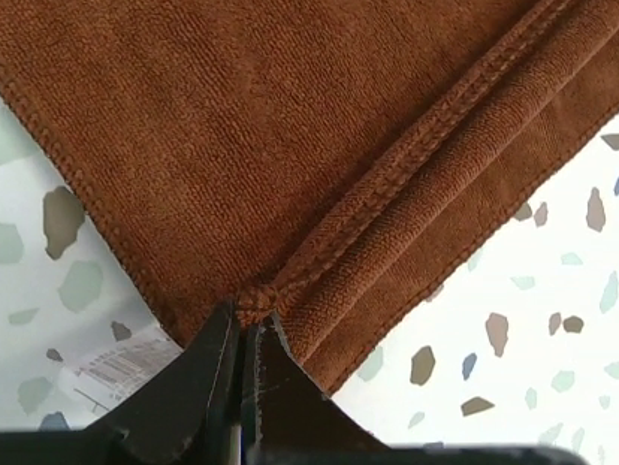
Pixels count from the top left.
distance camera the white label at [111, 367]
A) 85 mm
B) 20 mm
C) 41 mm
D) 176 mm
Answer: D
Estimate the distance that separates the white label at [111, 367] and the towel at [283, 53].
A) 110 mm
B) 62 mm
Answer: A
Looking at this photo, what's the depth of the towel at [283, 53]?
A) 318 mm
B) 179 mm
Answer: B
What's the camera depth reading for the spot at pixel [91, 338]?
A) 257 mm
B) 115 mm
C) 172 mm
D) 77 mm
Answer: C
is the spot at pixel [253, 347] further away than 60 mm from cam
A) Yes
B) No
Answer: A
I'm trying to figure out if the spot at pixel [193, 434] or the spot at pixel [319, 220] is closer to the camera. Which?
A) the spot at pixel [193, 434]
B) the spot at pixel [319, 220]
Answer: A
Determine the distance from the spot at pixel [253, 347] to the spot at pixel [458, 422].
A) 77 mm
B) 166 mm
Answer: B
